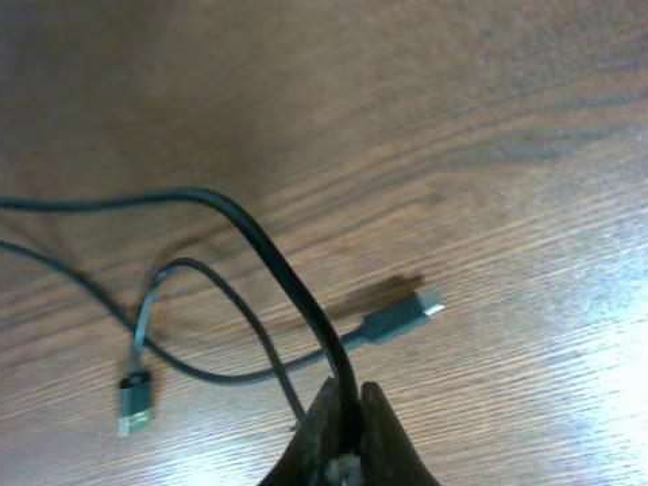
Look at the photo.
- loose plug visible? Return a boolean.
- True
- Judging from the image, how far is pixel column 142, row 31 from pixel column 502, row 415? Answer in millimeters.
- Roughly 212 millimetres.
